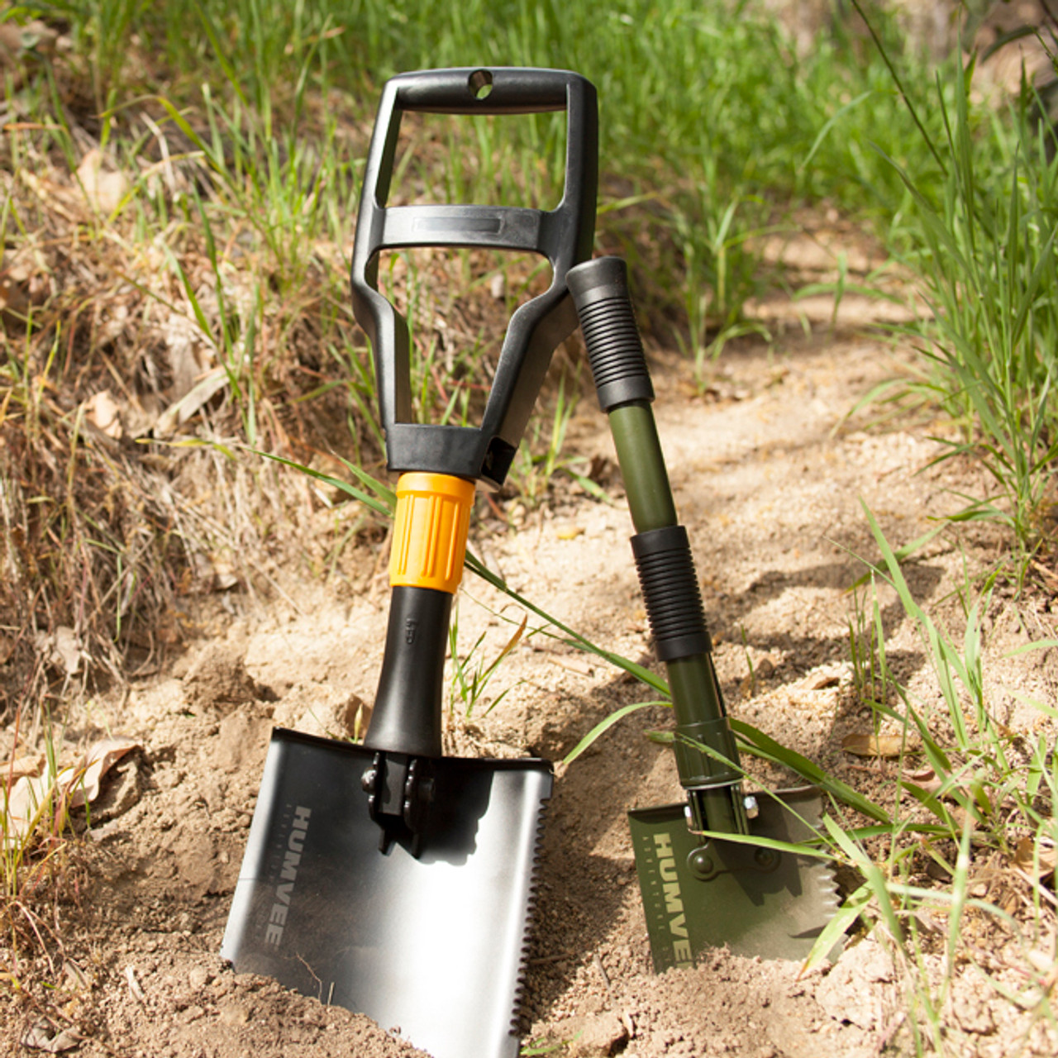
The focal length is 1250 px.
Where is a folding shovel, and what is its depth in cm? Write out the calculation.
Position in the image: (715, 818)
Edges: (593, 263), (747, 950)
Span in pixels = √((747 − 593)² + (950 − 263)²) = 704 px
Actual span ≈ 39.1 cm
Distance from the camera = focal length × actual span / span in pixels = 1250 × 39.1 / 704 = 69.4 cm
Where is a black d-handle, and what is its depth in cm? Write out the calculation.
Position in the image: (482, 231)
Edges: (446, 473), (501, 67)
Span in pixels = √((501 − 446)² + (473 − 67)²) = 410 px
Actual span ≈ 24.3 cm
Distance from the camera = focal length × actual span / span in pixels = 1250 × 24.3 / 410 = 74.1 cm
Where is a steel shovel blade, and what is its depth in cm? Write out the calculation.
Position in the image: (732, 884)
Edges: (639, 887), (831, 880)
Span in pixels = √((831 − 639)² + (887 − 880)²) = 192 px
Actual span ≈ 10.6 cm
Distance from the camera = focal length × actual span / span in pixels = 1250 × 10.6 / 192 = 69.0 cm
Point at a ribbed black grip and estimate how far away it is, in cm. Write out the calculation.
Position in the image: (611, 331)
Edges: (593, 260), (627, 402)
Span in pixels = √((627 − 593)² + (402 − 260)²) = 146 px
Actual span ≈ 8.3 cm
Distance from the camera = focal length × actual span / span in pixels = 1250 × 8.3 / 146 = 71.1 cm
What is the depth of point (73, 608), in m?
0.87
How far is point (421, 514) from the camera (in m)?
0.72
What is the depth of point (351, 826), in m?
0.71
